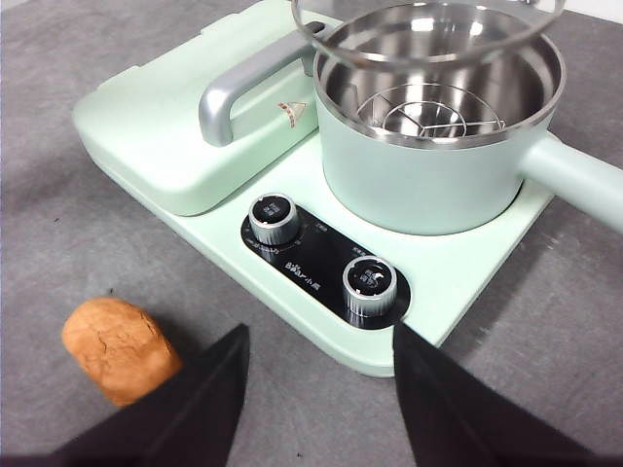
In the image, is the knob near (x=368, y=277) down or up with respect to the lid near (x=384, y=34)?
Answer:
Down.
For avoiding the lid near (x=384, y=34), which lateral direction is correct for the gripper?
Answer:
Left.
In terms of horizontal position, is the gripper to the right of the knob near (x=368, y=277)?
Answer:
No.
